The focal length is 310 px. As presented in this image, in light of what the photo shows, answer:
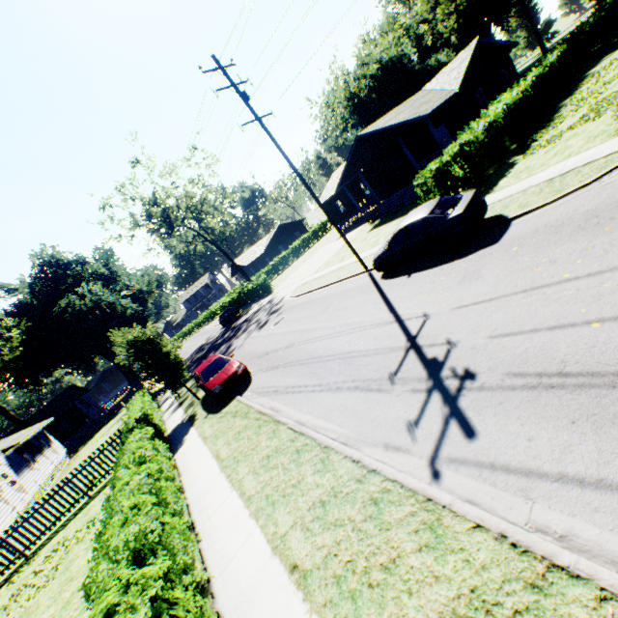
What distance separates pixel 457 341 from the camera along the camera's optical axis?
21.9ft

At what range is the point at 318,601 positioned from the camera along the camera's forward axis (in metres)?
4.03

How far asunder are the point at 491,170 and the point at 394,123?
30.0 ft

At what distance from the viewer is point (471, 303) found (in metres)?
7.48

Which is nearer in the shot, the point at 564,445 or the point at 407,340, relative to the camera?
the point at 564,445

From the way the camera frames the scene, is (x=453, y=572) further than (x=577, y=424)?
No

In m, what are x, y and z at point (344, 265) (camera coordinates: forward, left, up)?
(21.20, -2.42, 3.01)

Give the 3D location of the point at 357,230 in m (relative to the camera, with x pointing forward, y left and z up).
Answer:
(32.06, -5.06, 8.17)

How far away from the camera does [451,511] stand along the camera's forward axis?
386 cm

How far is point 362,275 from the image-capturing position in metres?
16.3

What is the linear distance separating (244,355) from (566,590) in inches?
684

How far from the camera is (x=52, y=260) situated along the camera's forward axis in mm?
53781

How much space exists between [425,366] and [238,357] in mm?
14984

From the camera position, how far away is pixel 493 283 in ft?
24.8

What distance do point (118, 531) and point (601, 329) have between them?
354 inches

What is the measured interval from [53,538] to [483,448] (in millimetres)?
19215

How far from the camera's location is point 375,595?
3658 mm

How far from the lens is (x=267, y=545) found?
17.6ft

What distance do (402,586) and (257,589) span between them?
2521 mm

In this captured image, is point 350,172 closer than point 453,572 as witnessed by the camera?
No

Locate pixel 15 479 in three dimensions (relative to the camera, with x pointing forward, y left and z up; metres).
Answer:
(23.38, 22.17, -12.89)

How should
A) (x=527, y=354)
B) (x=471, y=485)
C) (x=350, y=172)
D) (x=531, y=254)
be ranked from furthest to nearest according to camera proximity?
(x=350, y=172) > (x=531, y=254) > (x=527, y=354) > (x=471, y=485)

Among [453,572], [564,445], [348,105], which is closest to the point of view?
[453,572]
